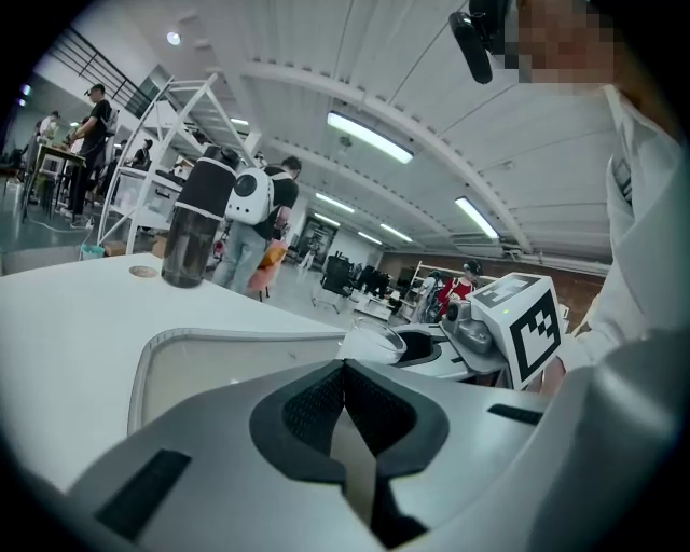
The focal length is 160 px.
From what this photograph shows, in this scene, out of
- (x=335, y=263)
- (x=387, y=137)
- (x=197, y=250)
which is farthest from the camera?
(x=335, y=263)

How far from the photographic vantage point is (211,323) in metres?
0.183

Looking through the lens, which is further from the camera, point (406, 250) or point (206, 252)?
point (406, 250)

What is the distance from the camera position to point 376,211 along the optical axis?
14.620 feet

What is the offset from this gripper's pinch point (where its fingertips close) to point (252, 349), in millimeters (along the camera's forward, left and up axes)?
(69, 121, -37)

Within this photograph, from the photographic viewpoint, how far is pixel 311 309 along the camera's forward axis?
8.664 ft

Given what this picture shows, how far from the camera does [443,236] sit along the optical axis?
397.4 cm

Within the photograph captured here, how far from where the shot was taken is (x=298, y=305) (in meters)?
2.586

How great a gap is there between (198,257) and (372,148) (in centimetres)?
307.8

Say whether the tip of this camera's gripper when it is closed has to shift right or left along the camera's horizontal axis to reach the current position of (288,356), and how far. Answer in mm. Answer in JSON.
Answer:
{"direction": "left", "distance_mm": 81}

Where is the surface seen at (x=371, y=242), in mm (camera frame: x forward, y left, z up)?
(4790, -832, 1061)

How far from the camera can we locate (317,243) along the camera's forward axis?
4.462m

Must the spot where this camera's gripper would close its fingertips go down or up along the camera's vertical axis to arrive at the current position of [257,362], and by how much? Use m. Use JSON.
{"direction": "down", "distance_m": 0.045}

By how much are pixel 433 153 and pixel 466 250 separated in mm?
3221

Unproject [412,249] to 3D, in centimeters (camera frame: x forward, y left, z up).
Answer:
(484.1, -214.6, 86.9)

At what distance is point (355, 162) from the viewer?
2.903 m

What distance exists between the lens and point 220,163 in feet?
0.652

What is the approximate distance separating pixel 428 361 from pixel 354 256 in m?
4.662

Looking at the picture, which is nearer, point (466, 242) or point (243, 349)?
point (243, 349)

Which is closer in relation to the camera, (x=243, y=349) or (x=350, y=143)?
(x=243, y=349)

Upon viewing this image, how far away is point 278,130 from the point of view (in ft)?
8.199

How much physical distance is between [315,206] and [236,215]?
11.926ft

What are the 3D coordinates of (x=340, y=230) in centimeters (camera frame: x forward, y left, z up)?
(455.5, 9.9, 135.0)

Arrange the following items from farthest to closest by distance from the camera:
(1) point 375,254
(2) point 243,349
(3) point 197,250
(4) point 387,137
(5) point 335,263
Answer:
1. (1) point 375,254
2. (5) point 335,263
3. (4) point 387,137
4. (3) point 197,250
5. (2) point 243,349

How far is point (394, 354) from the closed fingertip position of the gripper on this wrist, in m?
0.048

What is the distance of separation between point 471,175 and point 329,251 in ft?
12.065

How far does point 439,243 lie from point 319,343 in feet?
16.618
